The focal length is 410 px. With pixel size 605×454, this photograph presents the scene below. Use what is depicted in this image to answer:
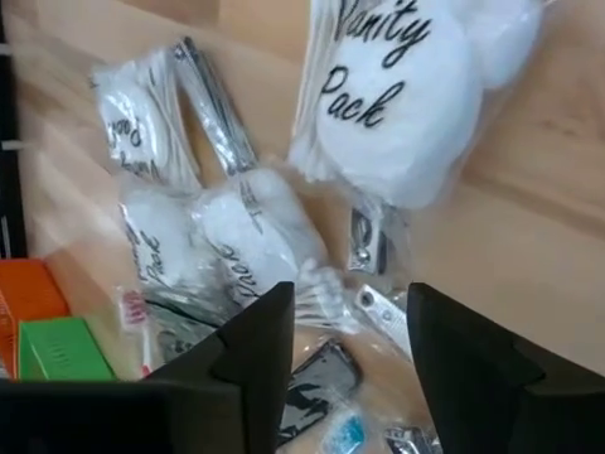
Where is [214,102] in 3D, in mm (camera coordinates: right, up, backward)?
(-46, 66, -218)

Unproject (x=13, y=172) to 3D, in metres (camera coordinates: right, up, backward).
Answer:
(-0.363, 0.069, -0.519)

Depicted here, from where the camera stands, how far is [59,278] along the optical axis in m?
0.501

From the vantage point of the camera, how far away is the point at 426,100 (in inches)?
4.67

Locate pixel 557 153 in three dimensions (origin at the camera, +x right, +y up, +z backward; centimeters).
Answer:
(7.8, 2.3, -12.3)

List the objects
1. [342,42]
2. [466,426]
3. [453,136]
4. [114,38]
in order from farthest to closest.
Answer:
[114,38]
[342,42]
[453,136]
[466,426]

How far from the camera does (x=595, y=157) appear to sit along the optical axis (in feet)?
0.382

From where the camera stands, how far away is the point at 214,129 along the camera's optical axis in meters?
0.221

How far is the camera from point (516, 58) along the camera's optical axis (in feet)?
0.366

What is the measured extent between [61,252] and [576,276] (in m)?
0.507

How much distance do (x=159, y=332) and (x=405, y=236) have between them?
247 mm

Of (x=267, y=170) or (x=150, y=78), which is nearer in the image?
(x=267, y=170)

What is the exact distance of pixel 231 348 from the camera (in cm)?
6.8

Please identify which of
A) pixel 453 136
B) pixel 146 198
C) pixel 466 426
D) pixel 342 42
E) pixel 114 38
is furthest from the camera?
pixel 114 38

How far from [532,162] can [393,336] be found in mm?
87

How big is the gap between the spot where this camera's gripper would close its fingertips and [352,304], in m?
0.077

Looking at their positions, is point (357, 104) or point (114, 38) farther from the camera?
point (114, 38)

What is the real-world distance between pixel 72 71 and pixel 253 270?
0.932ft

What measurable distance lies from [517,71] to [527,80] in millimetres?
13

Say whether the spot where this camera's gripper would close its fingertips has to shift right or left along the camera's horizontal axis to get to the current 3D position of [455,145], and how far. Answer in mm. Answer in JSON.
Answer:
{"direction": "right", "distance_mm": 32}

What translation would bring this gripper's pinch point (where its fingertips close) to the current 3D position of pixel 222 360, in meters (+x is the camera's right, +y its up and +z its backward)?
(-0.026, -0.002, 0.044)

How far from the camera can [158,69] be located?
230 mm

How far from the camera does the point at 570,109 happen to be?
0.388 ft

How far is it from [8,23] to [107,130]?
28.8 cm

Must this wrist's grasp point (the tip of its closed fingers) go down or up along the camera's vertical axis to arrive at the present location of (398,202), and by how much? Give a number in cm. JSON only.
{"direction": "up", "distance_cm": 2.7}

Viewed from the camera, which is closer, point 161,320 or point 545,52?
point 545,52

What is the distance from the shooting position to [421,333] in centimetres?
9.3
